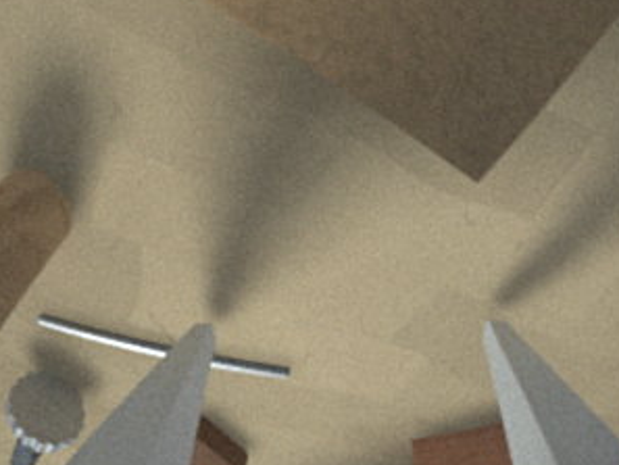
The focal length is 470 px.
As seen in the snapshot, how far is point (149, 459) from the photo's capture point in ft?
0.26

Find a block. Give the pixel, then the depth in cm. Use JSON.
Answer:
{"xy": [215, 453], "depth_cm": 15.3}

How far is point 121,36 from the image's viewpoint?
0.09 meters

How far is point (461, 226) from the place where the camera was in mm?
109

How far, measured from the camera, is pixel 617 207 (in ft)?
0.34

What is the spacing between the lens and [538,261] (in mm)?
115

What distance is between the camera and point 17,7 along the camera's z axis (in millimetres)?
84

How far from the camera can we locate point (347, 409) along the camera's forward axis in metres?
0.15

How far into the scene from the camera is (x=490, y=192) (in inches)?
4.09

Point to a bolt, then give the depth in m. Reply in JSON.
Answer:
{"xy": [42, 418], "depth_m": 0.137}
